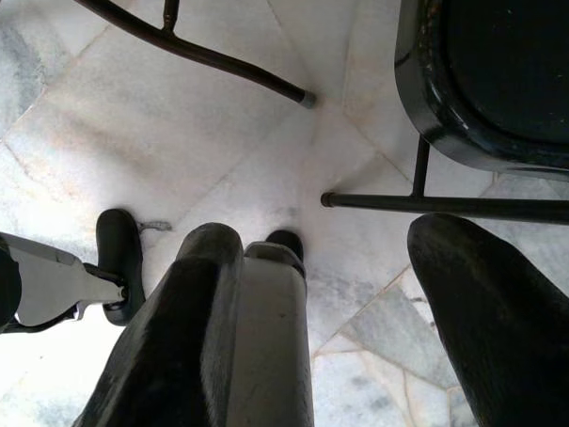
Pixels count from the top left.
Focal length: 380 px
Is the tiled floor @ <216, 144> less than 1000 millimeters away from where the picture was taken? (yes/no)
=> yes
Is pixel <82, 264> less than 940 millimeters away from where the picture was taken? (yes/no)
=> yes
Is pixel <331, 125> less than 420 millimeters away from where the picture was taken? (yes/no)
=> no
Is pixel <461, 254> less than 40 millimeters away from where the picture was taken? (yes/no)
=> no
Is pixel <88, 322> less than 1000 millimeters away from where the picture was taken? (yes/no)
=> yes
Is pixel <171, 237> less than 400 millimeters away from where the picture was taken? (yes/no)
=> no
